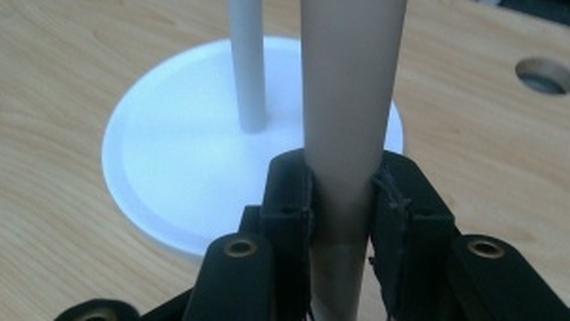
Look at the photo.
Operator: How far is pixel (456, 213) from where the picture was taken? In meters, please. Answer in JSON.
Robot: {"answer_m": 0.26}
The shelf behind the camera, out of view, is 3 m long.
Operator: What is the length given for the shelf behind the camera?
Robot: 3 m
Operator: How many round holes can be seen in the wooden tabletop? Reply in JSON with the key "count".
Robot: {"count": 1}
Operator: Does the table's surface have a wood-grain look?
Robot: Yes, the surface has a light wood-grain look.
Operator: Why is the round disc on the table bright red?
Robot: The round disc isn't red; it's white.
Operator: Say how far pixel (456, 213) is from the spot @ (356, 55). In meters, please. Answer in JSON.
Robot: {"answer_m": 0.22}
